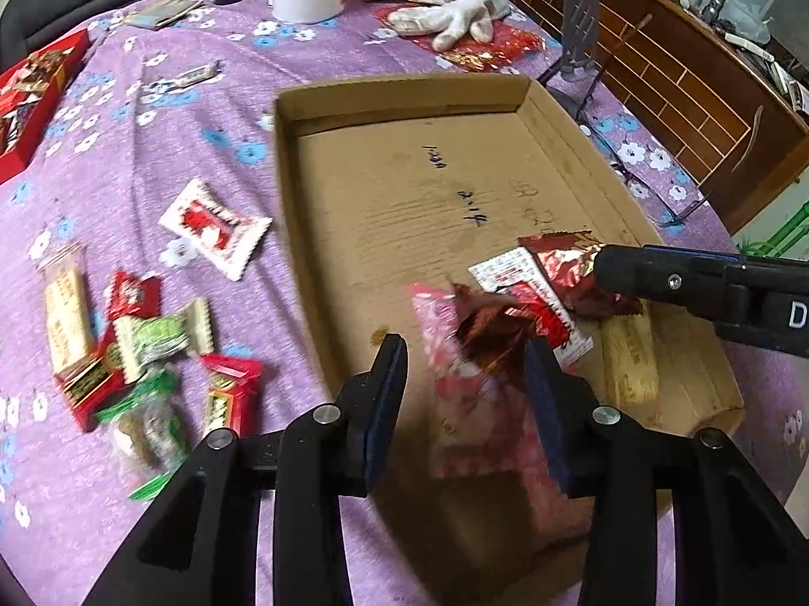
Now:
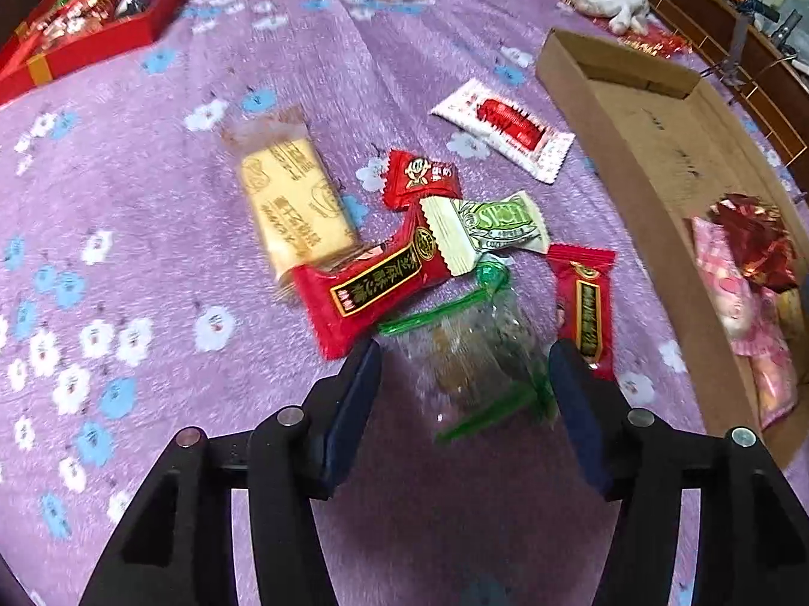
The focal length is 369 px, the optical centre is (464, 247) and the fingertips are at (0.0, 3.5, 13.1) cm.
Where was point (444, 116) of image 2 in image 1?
[164, 225]
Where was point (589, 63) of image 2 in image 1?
[343, 113]
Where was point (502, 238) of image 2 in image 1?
[155, 353]
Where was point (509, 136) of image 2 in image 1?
[203, 238]
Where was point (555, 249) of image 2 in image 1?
[209, 357]
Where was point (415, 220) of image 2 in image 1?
[107, 339]
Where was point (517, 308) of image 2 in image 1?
[159, 414]
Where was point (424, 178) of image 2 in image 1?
[123, 299]
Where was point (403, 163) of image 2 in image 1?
[121, 284]
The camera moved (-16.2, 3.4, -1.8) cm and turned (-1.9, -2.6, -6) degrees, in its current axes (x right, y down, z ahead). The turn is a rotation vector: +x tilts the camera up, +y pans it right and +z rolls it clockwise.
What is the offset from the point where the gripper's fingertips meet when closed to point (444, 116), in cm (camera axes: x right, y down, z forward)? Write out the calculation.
In image 1: (164, 225)
Lens distortion: too large to triangulate
Depth by eye ≈ 19.4 cm
Right of the camera ≈ -1.1 cm
Down from the camera ≈ -7.2 cm
Offset = (right, down, depth) - fingertips = (-1.1, -7.2, 19.4) - (0.0, 3.5, 13.1) = (-1.1, -10.7, 6.3) cm
Would closing now pinch that exact spot? no
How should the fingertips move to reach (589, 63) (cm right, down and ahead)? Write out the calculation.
In image 1: (343, 113)
Lens distortion: too large to triangulate
Depth by eye ≈ 25.1 cm
Right of the camera ≈ 9.8 cm
Down from the camera ≈ -14.4 cm
Offset = (right, down, depth) - fingertips = (9.8, -14.4, 25.1) - (0.0, 3.5, 13.1) = (9.8, -17.9, 12.0) cm
Would closing now pinch that exact spot? no
